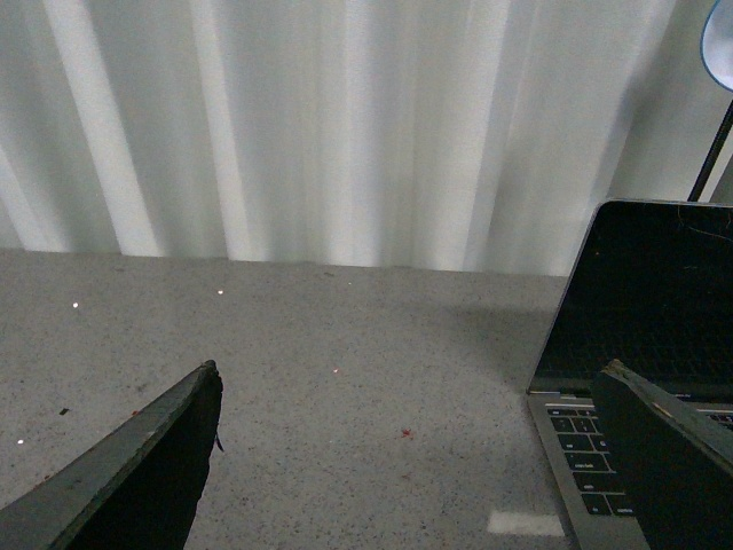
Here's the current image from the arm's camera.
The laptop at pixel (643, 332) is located 36.2 centimeters from the end effector's fingertips.
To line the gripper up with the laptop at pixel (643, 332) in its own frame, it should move 22.6 centimeters right and 16.0 centimeters down.
